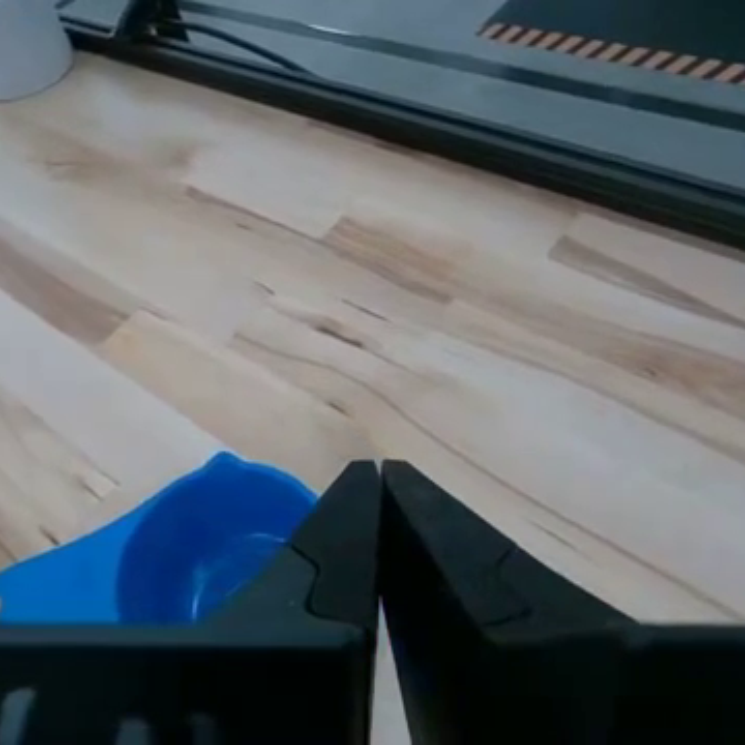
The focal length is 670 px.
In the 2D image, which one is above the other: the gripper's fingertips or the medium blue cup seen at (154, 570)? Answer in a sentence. The gripper's fingertips appear above the medium blue cup seen at (154, 570) in the 2D image.
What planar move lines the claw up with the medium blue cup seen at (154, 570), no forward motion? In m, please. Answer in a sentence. Lining the jaws up with the medium blue cup seen at (154, 570) requires a translation of 0.071 m to the left and 0.095 m down.
